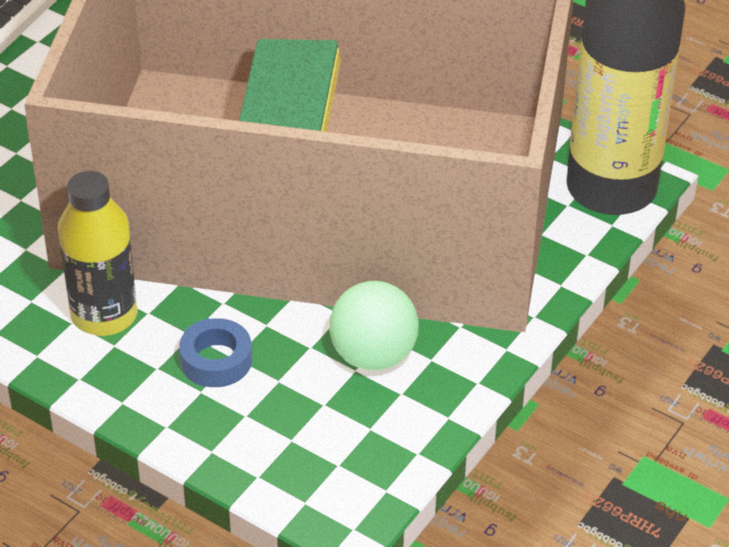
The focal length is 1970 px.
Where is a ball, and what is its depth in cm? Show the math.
Position in the image: (373, 325)
Edge pixels: (329, 325), (418, 325)
Apparent span = 418 − 329 = 89 px
Actual span ≈ 6.5 cm
Distance = focal length × actual span / apparent span = 1970 × 6.5 / 89 = 143.9 cm
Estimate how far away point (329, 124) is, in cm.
167.8
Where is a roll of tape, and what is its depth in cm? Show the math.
Position in the image: (217, 368)
Edge pixels: (180, 352), (251, 352)
Apparent span = 251 − 180 = 71 px
Actual span ≈ 5.3 cm
Distance = focal length × actual span / apparent span = 1970 × 5.3 / 71 = 147.1 cm
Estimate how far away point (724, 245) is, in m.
2.608
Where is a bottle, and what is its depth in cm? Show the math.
Position in the image: (96, 257)
Edge pixels: (61, 257), (130, 248)
Apparent span = √((130 − 61)² + (257 − 248)²) = 70 px
Actual span ≈ 5.2 cm
Distance = focal length × actual span / apparent span = 1970 × 5.2 / 70 = 146.3 cm
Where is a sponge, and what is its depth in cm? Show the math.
Position in the image: (291, 83)
Edge pixels: (249, 76), (335, 86)
Apparent span = √((335 − 249)² + (86 − 76)²) = 87 px
Actual span ≈ 7.0 cm
Distance = focal length × actual span / apparent span = 1970 × 7.0 / 87 = 158.5 cm
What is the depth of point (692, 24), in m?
2.941
